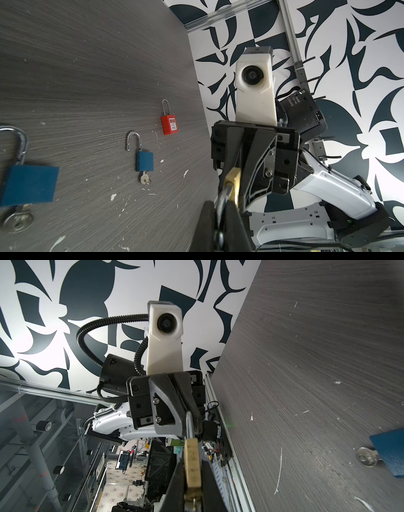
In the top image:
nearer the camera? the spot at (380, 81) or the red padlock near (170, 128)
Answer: the red padlock near (170, 128)
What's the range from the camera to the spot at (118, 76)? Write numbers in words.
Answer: thirty-three centimetres
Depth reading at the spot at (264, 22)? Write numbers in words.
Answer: seventy centimetres
